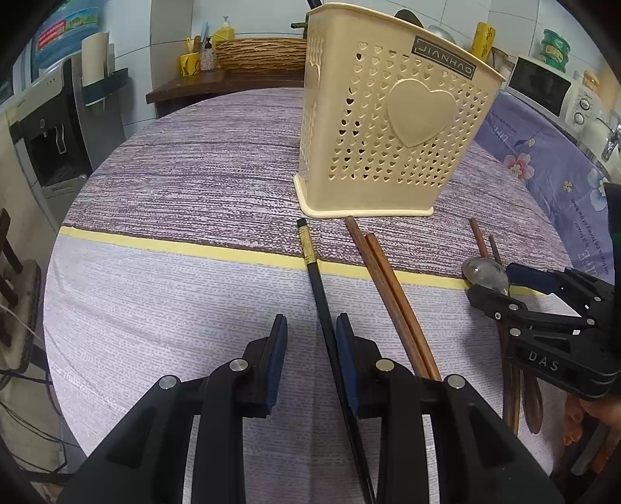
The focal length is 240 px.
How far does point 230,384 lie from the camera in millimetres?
69

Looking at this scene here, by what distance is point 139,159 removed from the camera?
0.221 metres

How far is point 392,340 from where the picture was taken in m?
0.132

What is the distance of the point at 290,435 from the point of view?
0.094m

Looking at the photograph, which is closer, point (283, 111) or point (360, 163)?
point (360, 163)

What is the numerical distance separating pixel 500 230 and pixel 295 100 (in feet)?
1.386

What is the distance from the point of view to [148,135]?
0.851 ft

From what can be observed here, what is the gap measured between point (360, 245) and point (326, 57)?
0.126m

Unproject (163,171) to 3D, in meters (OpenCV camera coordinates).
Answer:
(-0.158, -0.095, 0.206)

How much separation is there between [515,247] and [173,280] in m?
0.346

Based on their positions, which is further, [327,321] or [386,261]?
[386,261]

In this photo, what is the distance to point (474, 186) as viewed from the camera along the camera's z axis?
277mm

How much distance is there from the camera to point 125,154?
23.0 centimetres

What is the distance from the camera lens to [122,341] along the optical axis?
0.344 ft

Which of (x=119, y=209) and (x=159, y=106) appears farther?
(x=159, y=106)

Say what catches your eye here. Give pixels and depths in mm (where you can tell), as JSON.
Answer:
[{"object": "microwave", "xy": [543, 85]}, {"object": "wicker basket", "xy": [260, 52]}, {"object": "cream perforated utensil holder", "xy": [388, 128], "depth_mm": 131}, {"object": "black chopstick", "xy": [316, 271], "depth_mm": 151}, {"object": "water dispenser", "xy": [51, 128]}]

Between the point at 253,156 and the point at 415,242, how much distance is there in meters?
0.187

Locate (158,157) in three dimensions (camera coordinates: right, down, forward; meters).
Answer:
(-0.184, -0.123, 0.224)
